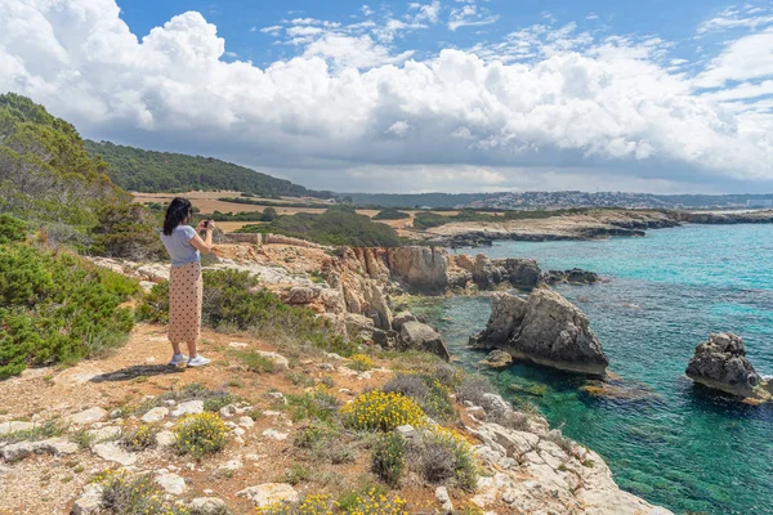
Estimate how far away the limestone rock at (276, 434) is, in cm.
567.2
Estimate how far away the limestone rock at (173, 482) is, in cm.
438.3
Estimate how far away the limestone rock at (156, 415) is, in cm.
562.5
